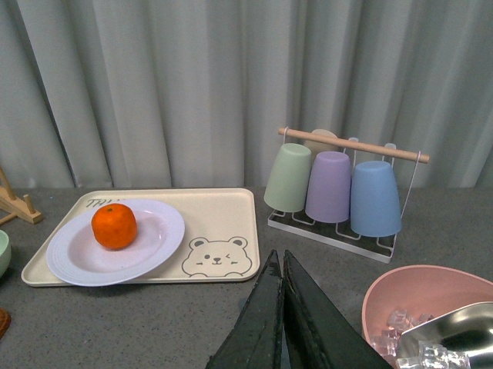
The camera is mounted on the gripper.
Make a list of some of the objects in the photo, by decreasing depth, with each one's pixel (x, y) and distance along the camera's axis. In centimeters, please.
wooden rack: [23, 208], 62.6 cm
beige bear tray: [219, 243], 56.0 cm
cup drying rack: [340, 235], 56.0 cm
plastic cup: [286, 186], 53.4 cm
orange fruit: [114, 226], 50.5 cm
white plate: [74, 255], 50.2 cm
plastic cup: [329, 188], 50.0 cm
plastic cup: [5, 250], 47.4 cm
plastic cup: [375, 207], 47.0 cm
pink bowl: [436, 290], 37.1 cm
metal scoop: [467, 329], 32.4 cm

